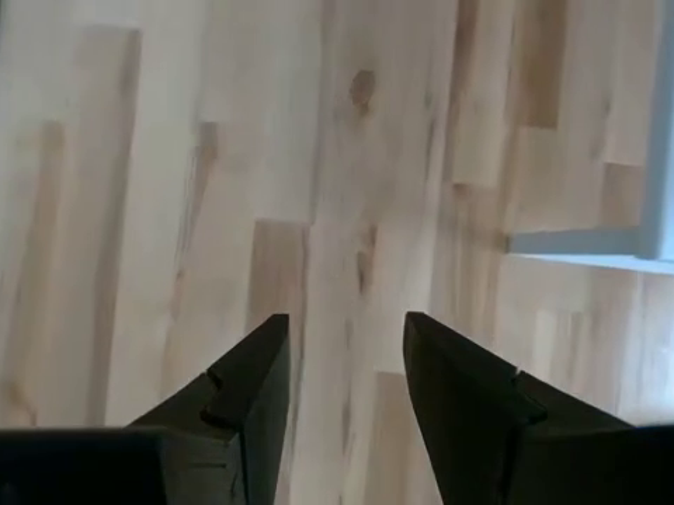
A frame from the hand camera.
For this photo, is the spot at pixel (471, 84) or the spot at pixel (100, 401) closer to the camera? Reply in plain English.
The spot at pixel (100, 401), by the look of it.
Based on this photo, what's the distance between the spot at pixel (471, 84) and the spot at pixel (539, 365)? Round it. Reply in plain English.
0.22 meters
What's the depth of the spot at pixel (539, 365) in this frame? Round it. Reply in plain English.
The camera is 0.36 meters from the spot at pixel (539, 365).
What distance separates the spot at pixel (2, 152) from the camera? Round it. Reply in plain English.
Roughly 0.29 meters from the viewpoint.
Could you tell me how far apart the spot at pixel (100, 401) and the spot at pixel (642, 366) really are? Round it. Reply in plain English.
It's about 0.41 meters.
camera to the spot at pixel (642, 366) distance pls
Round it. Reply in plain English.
Around 0.37 meters.
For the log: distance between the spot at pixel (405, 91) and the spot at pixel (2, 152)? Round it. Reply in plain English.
About 0.28 meters apart.
